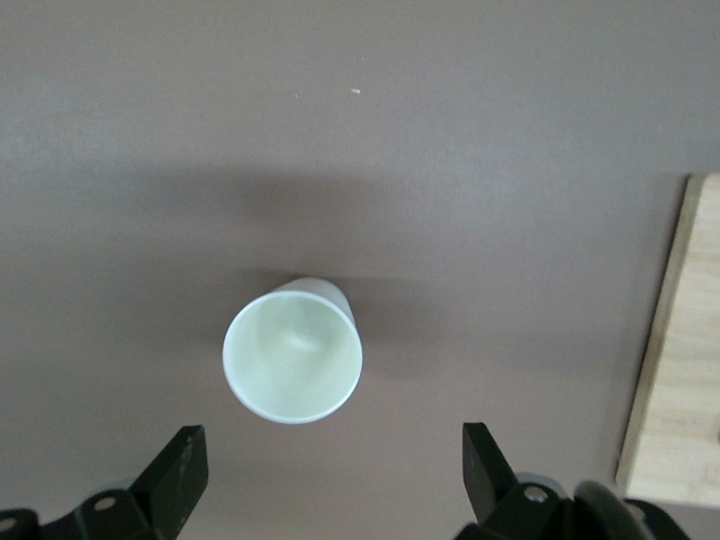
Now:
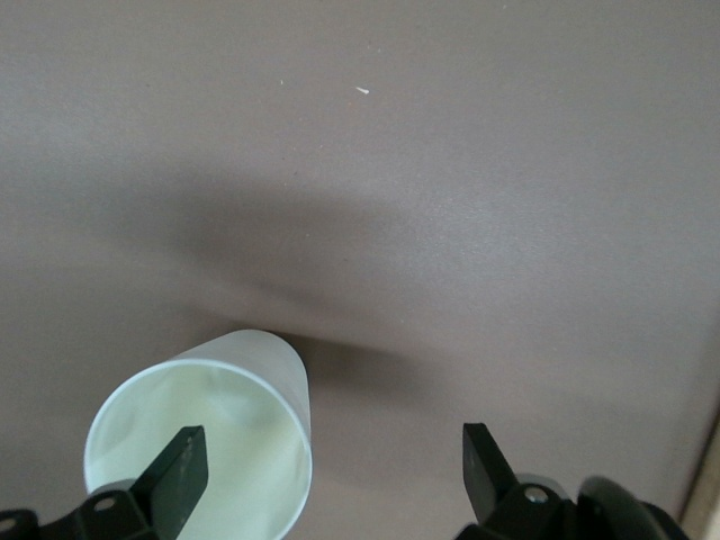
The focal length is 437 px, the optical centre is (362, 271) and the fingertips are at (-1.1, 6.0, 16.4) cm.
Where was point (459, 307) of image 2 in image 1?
[452, 239]
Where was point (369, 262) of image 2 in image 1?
[380, 217]
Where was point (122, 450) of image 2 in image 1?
[247, 377]
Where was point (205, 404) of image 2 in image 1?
[282, 336]
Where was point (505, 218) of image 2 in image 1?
[476, 167]
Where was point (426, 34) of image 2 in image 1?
[396, 40]
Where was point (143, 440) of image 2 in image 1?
[254, 369]
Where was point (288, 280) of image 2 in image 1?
[323, 238]
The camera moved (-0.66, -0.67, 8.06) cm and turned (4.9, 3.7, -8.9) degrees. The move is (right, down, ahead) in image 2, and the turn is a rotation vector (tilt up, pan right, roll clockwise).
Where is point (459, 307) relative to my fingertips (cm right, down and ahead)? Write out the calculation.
Same point in image 1: (452, 239)
Lens distortion: small
Without the rotation = (452, 239) rotated by (-4.9, -3.7, 8.9) degrees = (424, 288)
Parallax in x = 424 - 459 = -35 px
Pixels from centre = 424 - 362 = 62 px
Depth = (focal length * move right - pixels from centre * move ahead) / parallax = (437 * (-0.66) - 62 * 8.06) / (-35) = (-288.42 - 499.72) / (-35) = -788.14 / (-35) = 22.5 cm
Right of the camera = (x - centre x) * depth / focal length = (459 - 362) * 22.5 / 437 = 5.0 cm
Down from the camera = (y - centre y) * depth / focal length = (307 - 271) * 22.5 / 437 = 1.9 cm
Offset = (right, down, depth) - fingertips = (5.0, 1.9, 22.5) - (-1.1, 6.0, 16.4) = (6.1, -4.1, 6.1) cm
Between the fingers? no
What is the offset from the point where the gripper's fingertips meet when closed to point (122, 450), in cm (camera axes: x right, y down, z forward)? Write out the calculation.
Same point in image 1: (247, 377)
Lens distortion: small
Without the rotation = (247, 377) rotated by (-4.9, -3.7, 8.9) degrees = (194, 398)
Parallax in x = 194 - 122 = 72 px
Pixels from centre = 194 - 362 = -168 px
Depth = (focal length * move right - pixels from centre * move ahead) / parallax = (437 * (-0.66) - (-168) * 8.06) / 72 = (-288.42 - (-1354.08)) / 72 = 1065.66 / 72 = 14.8 cm
Right of the camera ≈ -8.3 cm
Down from the camera ≈ 6.1 cm
Offset = (right, down, depth) - fingertips = (-8.3, 6.1, 14.8) - (-1.1, 6.0, 16.4) = (-7.2, 0.1, -1.6) cm
Between the fingers? no
